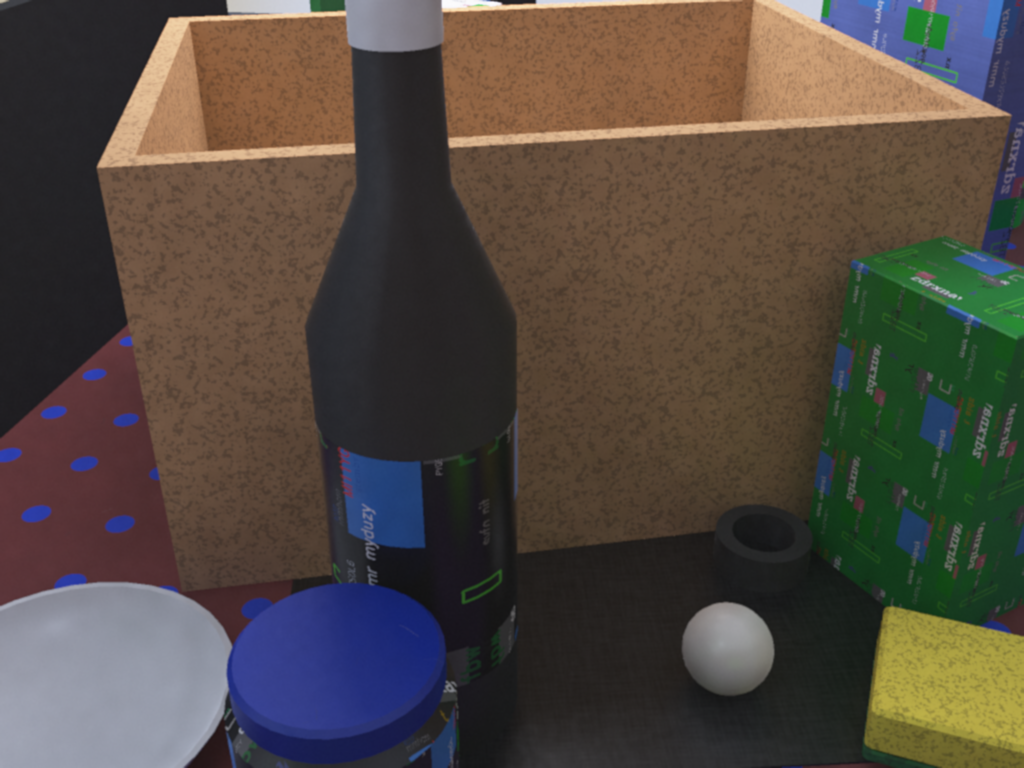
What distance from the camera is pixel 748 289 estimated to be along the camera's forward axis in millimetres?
513

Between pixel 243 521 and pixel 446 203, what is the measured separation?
0.239 meters

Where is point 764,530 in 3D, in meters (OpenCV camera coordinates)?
(0.133, 0.077, 0.569)

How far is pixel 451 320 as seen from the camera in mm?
358

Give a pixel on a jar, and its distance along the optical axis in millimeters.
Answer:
(342,684), 349 millimeters

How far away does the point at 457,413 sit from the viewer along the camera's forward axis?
0.369 m

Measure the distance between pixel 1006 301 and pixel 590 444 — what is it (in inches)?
7.90

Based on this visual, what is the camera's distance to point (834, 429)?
20.84 inches

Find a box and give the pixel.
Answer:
[927, 433]

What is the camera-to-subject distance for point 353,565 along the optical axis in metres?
0.407

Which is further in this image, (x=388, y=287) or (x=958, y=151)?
(x=958, y=151)

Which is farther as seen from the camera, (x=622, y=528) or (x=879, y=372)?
(x=622, y=528)

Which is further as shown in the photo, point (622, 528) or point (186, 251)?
point (622, 528)

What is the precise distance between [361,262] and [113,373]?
0.445 meters

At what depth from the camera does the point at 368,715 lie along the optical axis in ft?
1.108

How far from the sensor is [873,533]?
524 millimetres

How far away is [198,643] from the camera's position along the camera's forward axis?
0.484m

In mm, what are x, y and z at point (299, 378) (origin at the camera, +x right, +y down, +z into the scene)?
(-97, -3, 494)

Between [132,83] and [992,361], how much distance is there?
948 mm
